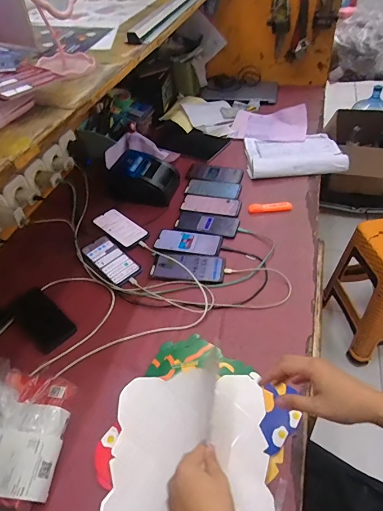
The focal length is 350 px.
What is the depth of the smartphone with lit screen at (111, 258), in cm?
85.8
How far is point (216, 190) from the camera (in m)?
1.055
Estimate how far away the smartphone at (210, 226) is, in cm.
93.9
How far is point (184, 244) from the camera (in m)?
0.893
